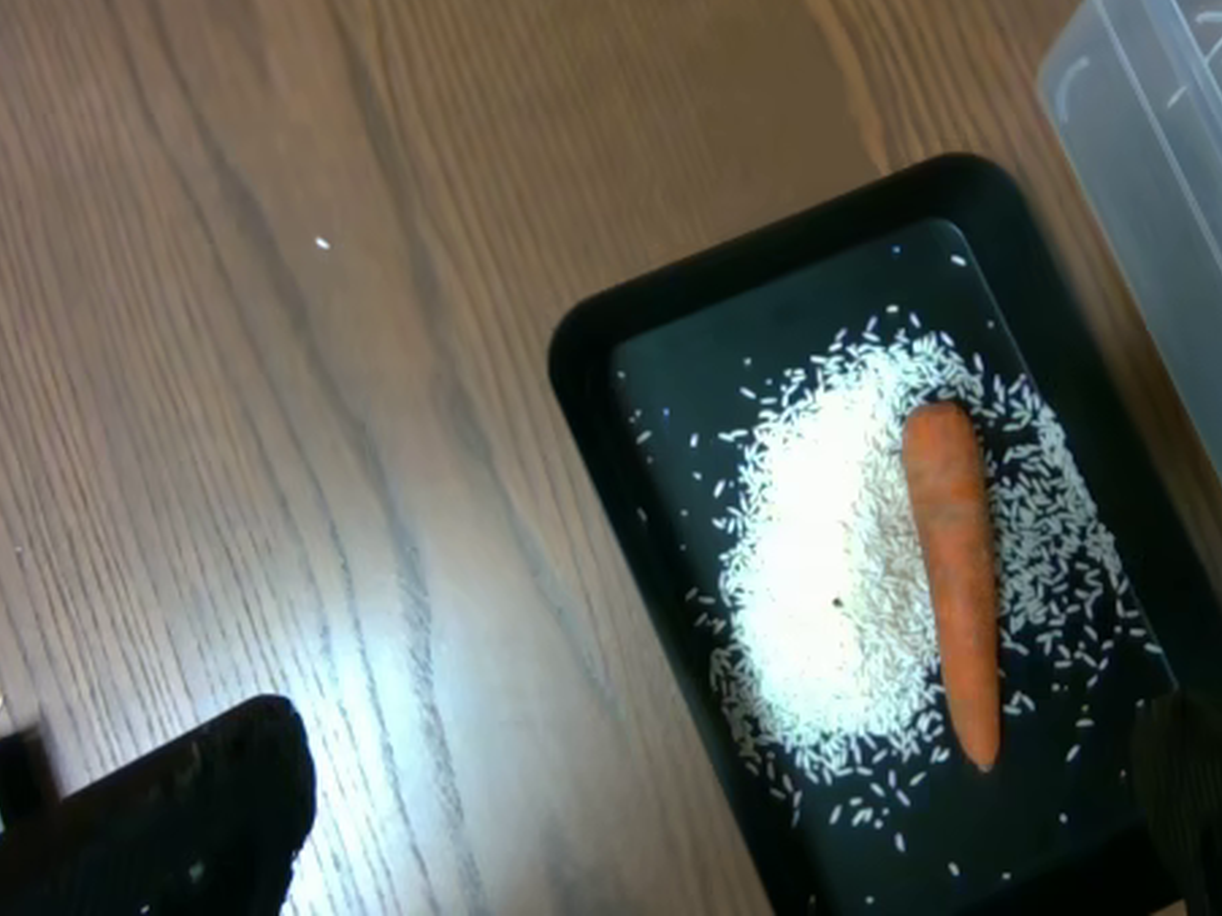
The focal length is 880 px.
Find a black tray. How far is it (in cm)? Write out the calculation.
Location: (722, 321)
Edge pixels: (682, 685), (1158, 481)
Apparent size = √((1158 − 682)² + (685 − 481)²) = 518 px
Real size ≈ 20.1 cm
Depth = focal length × real size ÷ apparent size = 880 × 20.1 ÷ 518 = 34.1 cm
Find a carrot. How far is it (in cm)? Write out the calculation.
Location: (944, 459)
Edge pixels: (935, 406), (990, 767)
Apparent size = √((990 − 935)² + (767 − 406)²) = 365 px
Real size ≈ 13.8 cm
Depth = focal length × real size ÷ apparent size = 880 × 13.8 ÷ 365 = 33.3 cm
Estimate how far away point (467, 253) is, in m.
0.355
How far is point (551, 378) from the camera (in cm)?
34.3
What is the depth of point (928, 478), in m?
0.328
